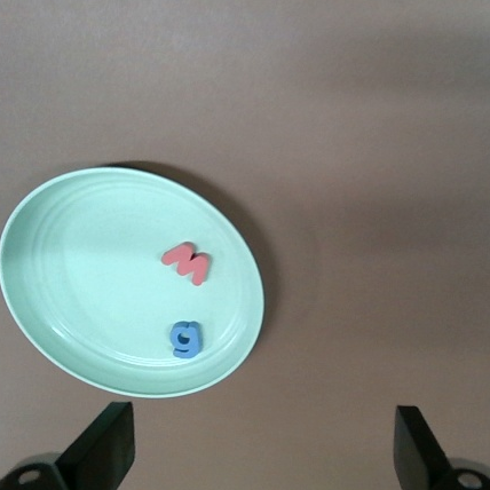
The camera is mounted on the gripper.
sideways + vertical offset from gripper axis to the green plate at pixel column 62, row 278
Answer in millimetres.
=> left by 173 millimetres; up by 31 millimetres
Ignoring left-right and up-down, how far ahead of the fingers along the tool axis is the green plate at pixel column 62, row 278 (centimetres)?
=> 18.9 centimetres
